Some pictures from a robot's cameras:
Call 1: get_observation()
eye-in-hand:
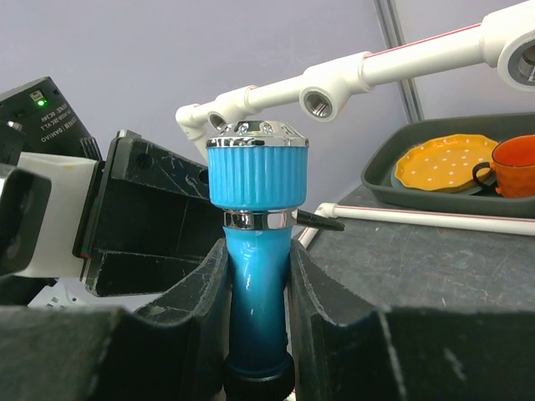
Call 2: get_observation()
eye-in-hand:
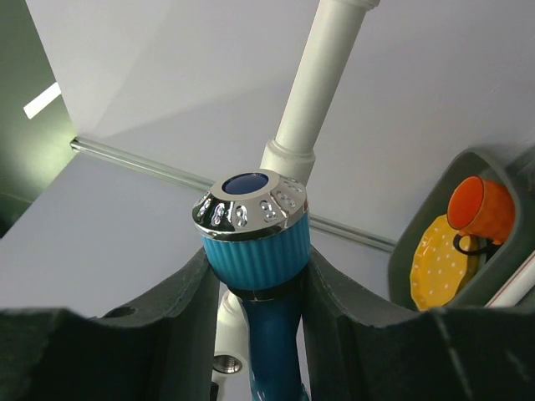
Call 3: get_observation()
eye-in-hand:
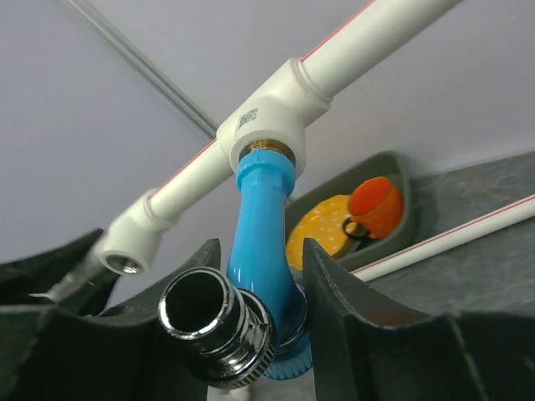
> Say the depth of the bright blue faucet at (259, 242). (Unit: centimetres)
11.3cm
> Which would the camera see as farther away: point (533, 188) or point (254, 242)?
Point (533, 188)
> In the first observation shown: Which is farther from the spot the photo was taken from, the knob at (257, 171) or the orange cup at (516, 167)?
The orange cup
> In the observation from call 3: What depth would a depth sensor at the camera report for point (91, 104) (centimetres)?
68.5cm
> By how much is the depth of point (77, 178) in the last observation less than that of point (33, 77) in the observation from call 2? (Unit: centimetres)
112.3cm
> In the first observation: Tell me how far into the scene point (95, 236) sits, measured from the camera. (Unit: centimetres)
14.8cm
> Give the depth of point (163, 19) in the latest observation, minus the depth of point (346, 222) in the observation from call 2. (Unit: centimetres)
-21.4cm
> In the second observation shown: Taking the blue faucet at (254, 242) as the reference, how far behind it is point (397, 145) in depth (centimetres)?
53.4cm
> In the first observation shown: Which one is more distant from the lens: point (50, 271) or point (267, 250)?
Point (50, 271)
